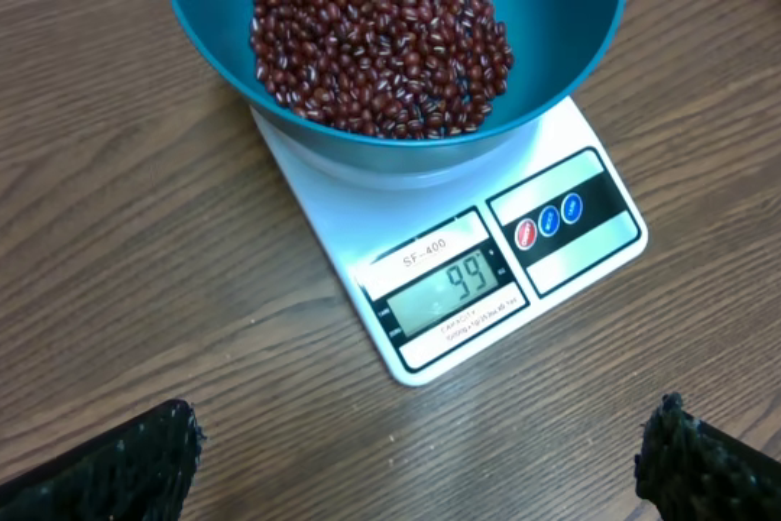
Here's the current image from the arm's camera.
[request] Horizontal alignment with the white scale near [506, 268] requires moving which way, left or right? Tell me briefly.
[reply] Right for the white scale near [506, 268].
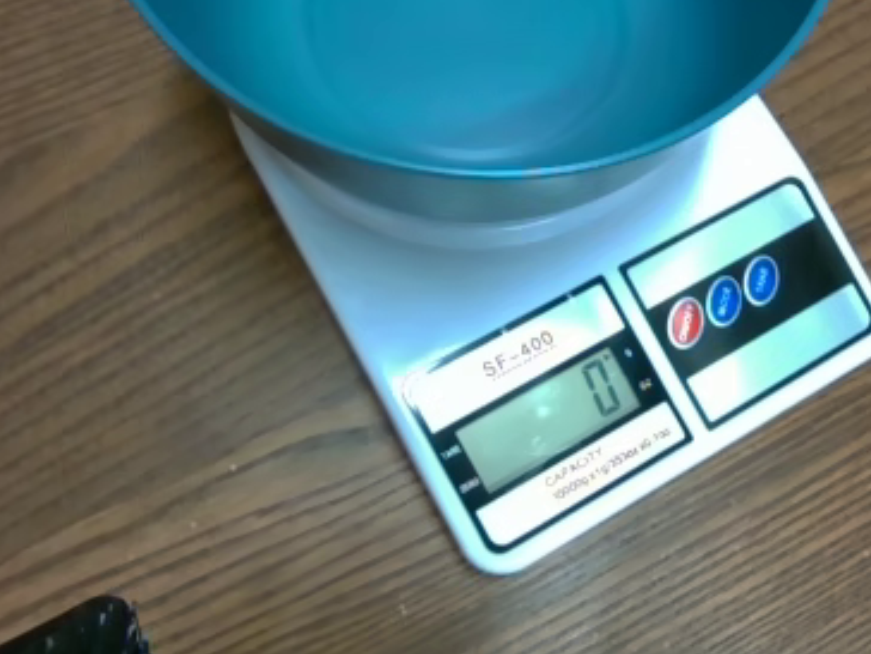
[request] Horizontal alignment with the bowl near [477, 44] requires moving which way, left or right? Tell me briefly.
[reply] Left for the bowl near [477, 44].
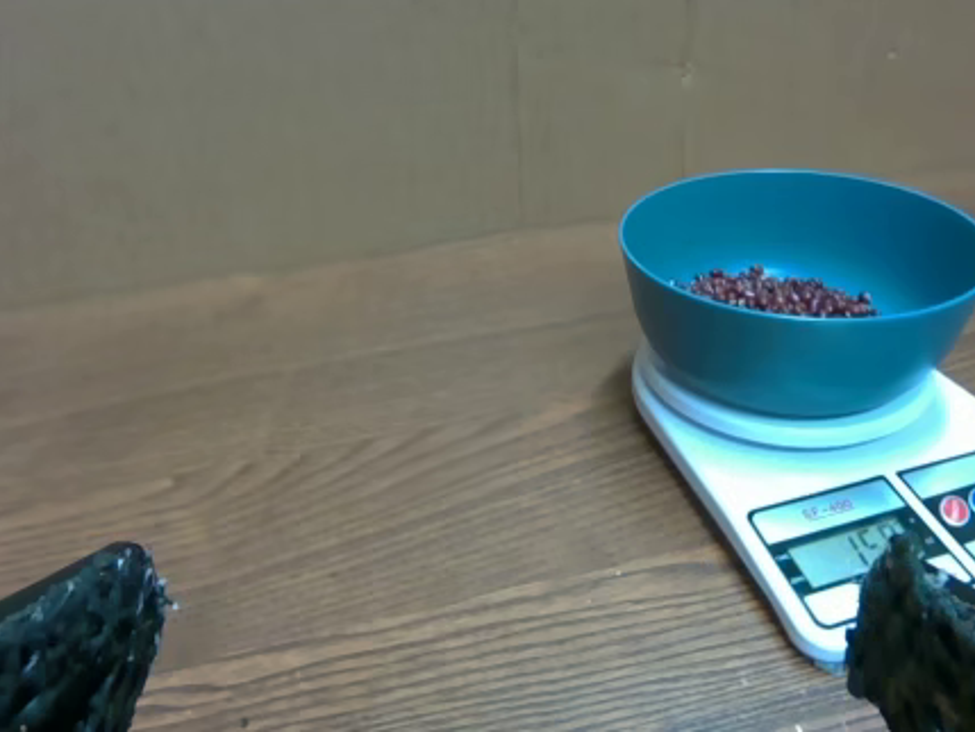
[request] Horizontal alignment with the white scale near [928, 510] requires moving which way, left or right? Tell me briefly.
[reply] Right for the white scale near [928, 510].
